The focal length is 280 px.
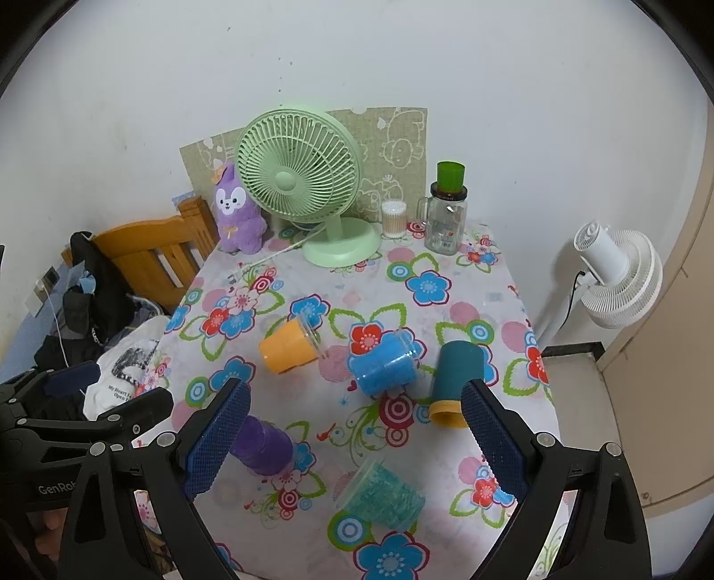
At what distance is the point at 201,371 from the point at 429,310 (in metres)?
0.412

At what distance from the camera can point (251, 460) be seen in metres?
0.251

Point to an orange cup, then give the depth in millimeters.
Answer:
(289, 346), 370 millimeters

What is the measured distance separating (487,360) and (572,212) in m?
0.570

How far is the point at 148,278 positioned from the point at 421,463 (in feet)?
3.450

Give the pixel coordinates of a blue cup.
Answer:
[386,364]

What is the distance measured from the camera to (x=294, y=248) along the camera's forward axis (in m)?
0.627

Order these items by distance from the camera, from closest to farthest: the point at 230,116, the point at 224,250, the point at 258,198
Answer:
the point at 258,198, the point at 230,116, the point at 224,250

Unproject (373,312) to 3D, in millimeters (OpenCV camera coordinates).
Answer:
(32, 13, 469)

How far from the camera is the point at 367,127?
0.497 m

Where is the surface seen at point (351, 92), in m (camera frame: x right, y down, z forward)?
(-0.006, -0.437, 0.438)

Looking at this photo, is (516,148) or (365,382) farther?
(516,148)

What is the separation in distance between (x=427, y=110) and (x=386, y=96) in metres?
0.091

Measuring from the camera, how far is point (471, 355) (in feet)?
1.098

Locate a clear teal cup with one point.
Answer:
(384, 493)

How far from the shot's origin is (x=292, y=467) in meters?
0.306

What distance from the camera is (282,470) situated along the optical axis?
30.2 cm

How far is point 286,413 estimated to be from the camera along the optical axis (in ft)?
1.180

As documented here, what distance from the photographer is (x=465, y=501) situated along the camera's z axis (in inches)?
9.88

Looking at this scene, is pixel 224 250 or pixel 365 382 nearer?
pixel 365 382
